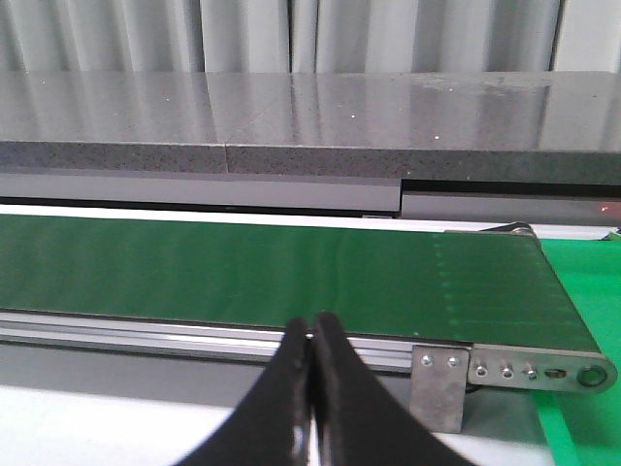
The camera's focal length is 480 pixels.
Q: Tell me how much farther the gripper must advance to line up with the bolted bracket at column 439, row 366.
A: 0.150 metres
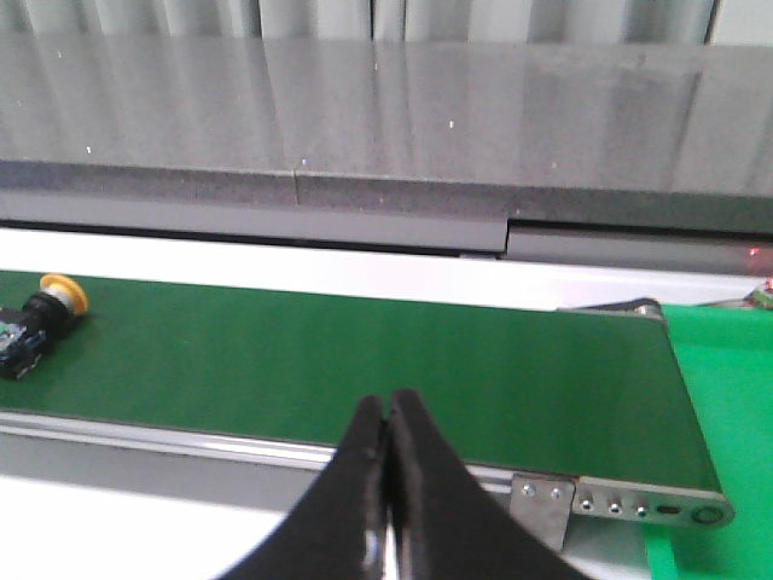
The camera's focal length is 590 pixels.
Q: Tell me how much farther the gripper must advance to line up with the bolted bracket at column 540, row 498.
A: 0.176 metres
